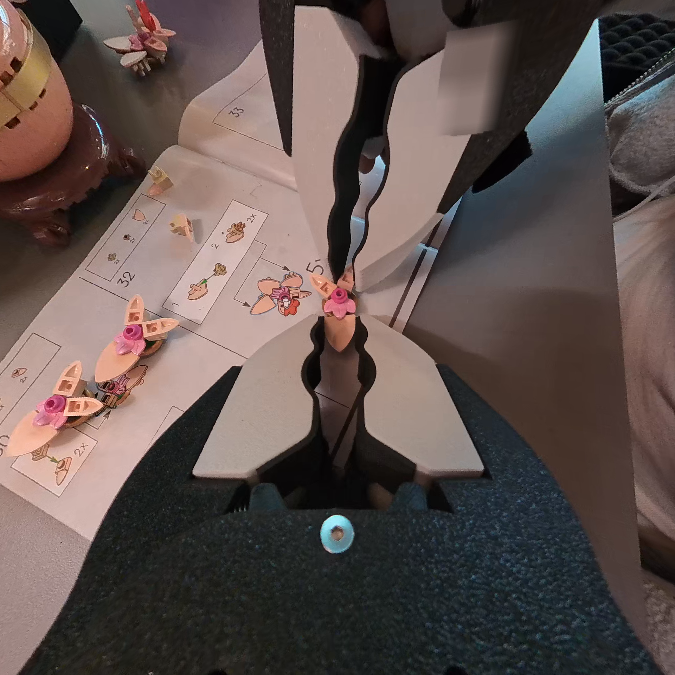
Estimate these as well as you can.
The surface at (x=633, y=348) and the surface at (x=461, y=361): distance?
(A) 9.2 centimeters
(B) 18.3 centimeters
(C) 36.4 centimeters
(A)
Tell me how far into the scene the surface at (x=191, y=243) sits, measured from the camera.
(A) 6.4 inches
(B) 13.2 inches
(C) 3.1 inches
(A)
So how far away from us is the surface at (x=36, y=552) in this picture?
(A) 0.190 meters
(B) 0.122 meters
(B)
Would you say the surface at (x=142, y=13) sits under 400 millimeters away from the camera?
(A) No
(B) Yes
(B)
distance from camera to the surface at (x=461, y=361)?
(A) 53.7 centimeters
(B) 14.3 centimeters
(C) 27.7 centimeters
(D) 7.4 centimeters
(B)
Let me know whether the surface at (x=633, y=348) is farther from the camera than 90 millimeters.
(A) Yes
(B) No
(A)
